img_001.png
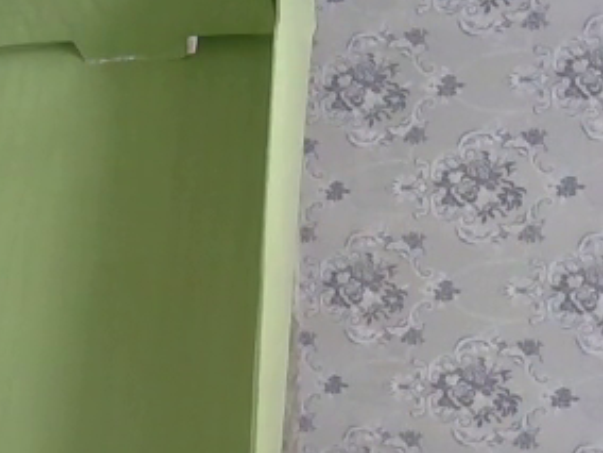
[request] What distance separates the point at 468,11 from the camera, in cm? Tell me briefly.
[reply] 48.3 centimetres from the camera.
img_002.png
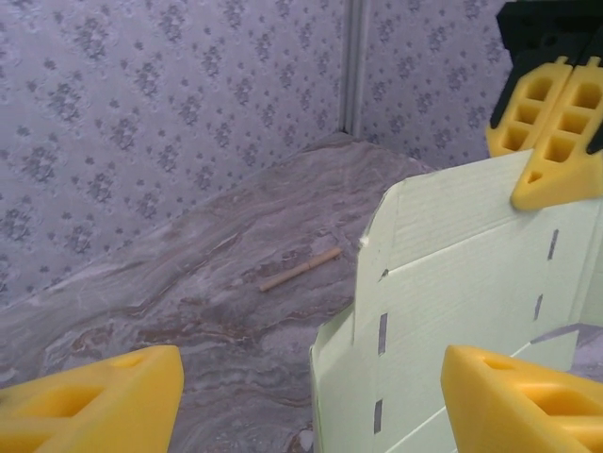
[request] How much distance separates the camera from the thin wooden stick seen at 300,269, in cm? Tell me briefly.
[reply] It's 55.0 centimetres away.
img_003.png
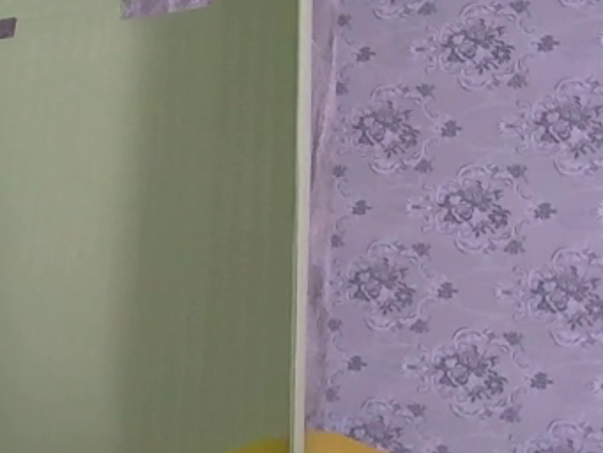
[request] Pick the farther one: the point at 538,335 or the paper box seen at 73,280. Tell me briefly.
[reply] That's the point at 538,335.
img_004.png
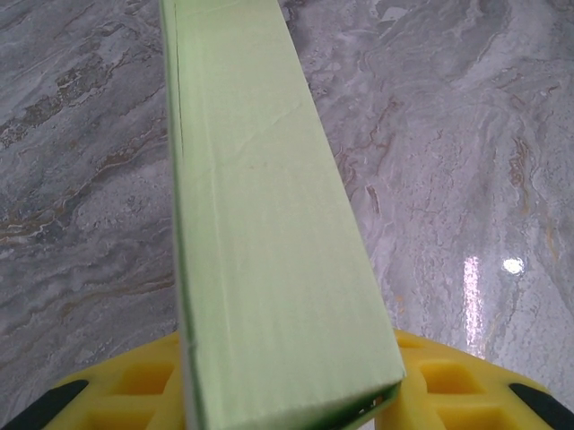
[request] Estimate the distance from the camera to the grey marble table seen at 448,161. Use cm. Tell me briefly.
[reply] Depth: 28.7 centimetres.
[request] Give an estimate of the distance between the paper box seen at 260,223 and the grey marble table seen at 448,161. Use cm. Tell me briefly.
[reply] approx 25.8 centimetres
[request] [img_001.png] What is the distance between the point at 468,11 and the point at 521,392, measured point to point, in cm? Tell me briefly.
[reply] Close to 21.6 centimetres.
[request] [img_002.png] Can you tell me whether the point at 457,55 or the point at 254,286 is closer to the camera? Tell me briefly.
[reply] The point at 254,286.
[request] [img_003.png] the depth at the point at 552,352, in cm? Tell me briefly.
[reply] 47.8 centimetres, roughly.
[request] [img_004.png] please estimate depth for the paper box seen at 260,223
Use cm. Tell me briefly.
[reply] That's 7.3 centimetres.
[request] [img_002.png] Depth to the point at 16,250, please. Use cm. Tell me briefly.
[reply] Roughly 49.7 centimetres.
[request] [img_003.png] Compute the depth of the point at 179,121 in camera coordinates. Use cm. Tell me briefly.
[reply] 14.6 centimetres.
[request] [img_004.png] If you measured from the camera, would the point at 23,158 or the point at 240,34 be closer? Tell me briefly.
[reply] Should be the point at 240,34.
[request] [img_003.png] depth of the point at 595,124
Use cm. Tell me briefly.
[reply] 47.1 centimetres, roughly.
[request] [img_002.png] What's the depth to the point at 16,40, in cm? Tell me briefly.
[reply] It's about 41.1 centimetres away.
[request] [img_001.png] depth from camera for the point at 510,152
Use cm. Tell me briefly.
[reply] I'd estimate 47.6 centimetres.
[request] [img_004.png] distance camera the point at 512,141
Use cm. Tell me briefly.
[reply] The camera is 29.8 centimetres from the point at 512,141.
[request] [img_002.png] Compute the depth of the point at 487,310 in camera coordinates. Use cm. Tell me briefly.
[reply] Approximately 19.5 centimetres.
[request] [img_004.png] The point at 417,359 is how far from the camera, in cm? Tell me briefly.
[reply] Maybe 7.1 centimetres.
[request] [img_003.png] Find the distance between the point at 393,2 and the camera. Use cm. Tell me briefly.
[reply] The point at 393,2 sits about 51.4 centimetres away.
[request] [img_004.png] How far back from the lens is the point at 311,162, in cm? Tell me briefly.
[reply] Maybe 8.4 centimetres.
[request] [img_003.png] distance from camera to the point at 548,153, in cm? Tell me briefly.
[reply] Roughly 47.9 centimetres from the viewpoint.
